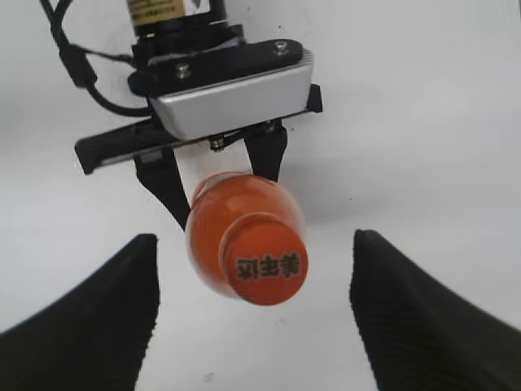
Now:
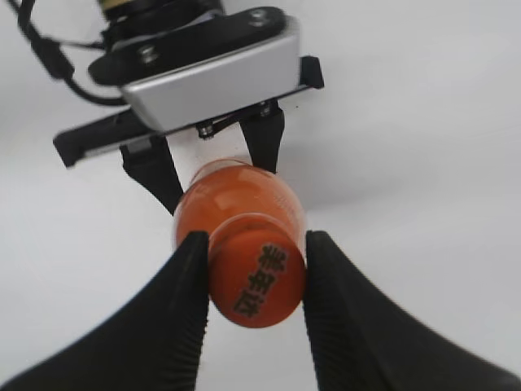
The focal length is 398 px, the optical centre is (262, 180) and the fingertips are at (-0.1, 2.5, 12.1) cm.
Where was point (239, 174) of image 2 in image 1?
[246, 182]
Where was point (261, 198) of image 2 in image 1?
[267, 201]
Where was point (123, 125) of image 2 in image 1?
[141, 136]
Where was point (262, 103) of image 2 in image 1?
[268, 122]
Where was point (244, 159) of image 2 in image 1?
[247, 172]
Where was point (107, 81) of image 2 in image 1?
[142, 92]
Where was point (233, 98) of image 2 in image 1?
[251, 114]
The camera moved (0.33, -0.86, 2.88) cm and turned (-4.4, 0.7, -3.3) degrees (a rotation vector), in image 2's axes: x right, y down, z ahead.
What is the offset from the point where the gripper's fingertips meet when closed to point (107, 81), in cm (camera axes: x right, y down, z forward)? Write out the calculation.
Match in image 1: (142, 92)
Lens distortion: small
With the camera's turn undone = (142, 92) rotated by (4.4, -0.7, 3.3) degrees = (140, 52)
Disparity in x = 140 - 107 = 33 px
Pixels from centre = 140 - 262 = -122 px
Depth = (focal length * move right - pixels from centre * move ahead) / disparity = (398 * 0.33 - (-122) * 2.88) / 33 = (131.34 - (-351.36)) / 33 = 482.7 / 33 = 14.6 cm
Right of the camera = (x - centre x) * depth / focal length = (107 - 262) * 14.6 / 398 = -5.7 cm
Down from the camera = (y - centre y) * depth / focal length = (81 - 180) * 14.6 / 398 = -3.6 cm
Offset = (right, down, depth) - fingertips = (-5.7, -3.6, 14.6) - (-0.1, 2.5, 12.1) = (-5.6, -6.1, 2.5) cm
Would the fingertips close on that exact spot? no
